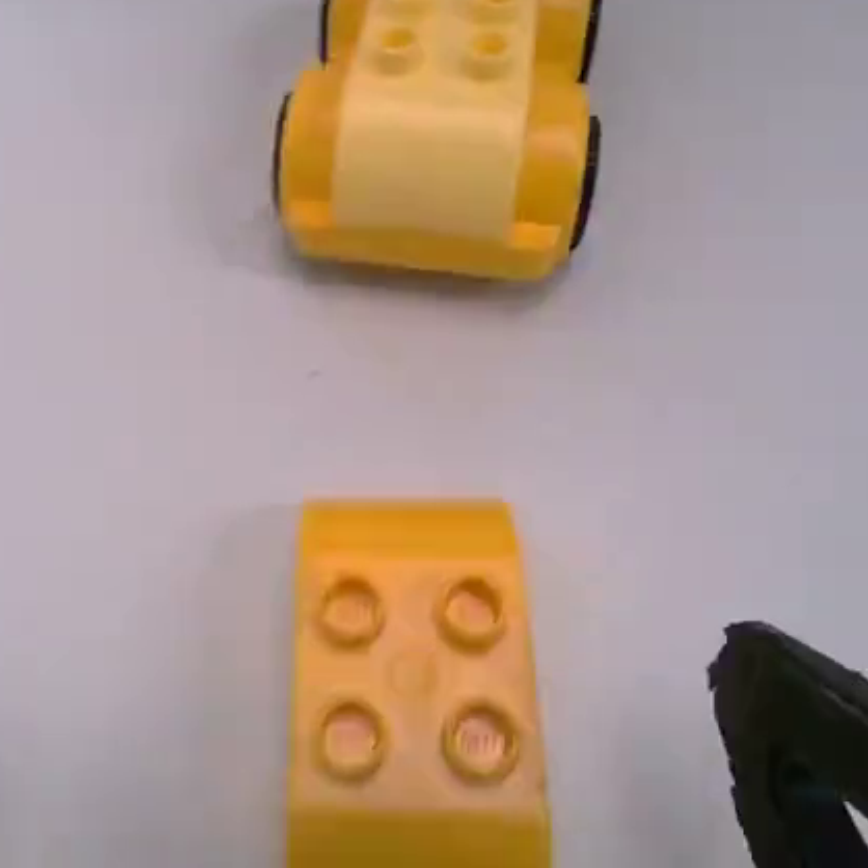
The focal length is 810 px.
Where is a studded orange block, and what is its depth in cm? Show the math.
Position in the image: (412, 669)
Edge pixels: (291, 683), (536, 683)
Apparent size = 536 - 291 = 245 px
Physical size ≈ 3.0 cm
Depth = focal length * physical size / apparent size = 810 * 3.0 / 245 = 9.9 cm
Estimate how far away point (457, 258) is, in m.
0.149
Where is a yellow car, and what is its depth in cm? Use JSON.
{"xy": [439, 129], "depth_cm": 13.8}
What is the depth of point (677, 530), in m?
0.136
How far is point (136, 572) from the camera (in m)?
0.137
